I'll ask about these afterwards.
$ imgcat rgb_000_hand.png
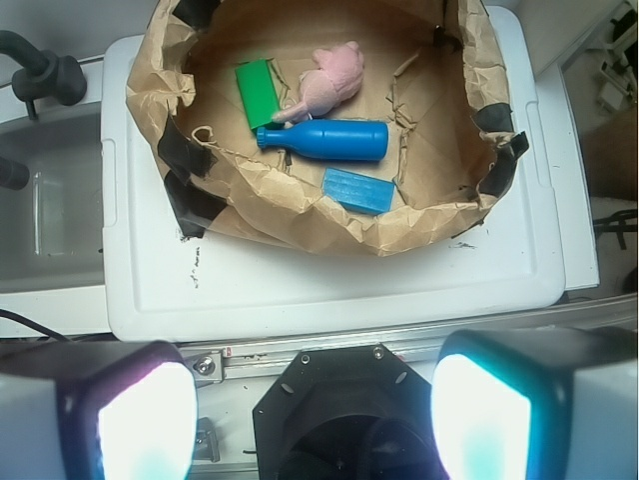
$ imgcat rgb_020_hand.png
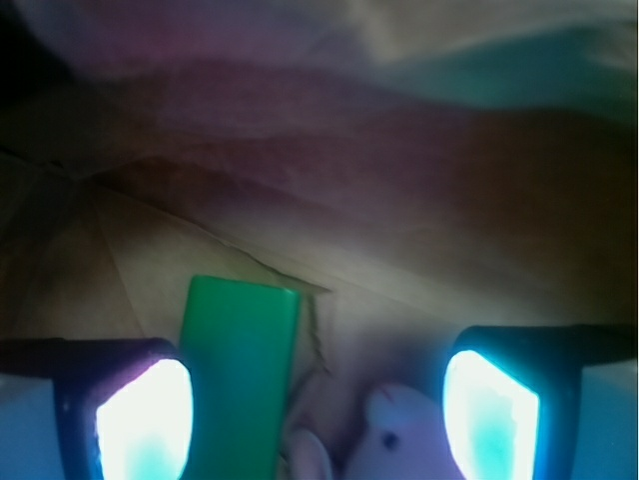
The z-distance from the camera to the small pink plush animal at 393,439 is 101 millimeters.
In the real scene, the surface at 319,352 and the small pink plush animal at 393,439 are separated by 36 millimeters, point to point.
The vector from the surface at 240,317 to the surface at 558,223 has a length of 106 millimeters.
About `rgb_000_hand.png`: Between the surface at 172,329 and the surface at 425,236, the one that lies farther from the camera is the surface at 172,329.
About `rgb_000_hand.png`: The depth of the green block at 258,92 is 298 millimeters.
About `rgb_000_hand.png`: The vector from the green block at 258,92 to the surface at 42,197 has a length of 329 millimeters.
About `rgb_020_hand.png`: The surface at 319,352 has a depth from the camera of 106 millimeters.
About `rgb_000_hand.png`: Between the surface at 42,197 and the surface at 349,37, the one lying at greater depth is the surface at 42,197.
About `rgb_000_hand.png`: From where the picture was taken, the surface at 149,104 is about 198 millimeters away.
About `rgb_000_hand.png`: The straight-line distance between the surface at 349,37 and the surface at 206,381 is 346 millimeters.
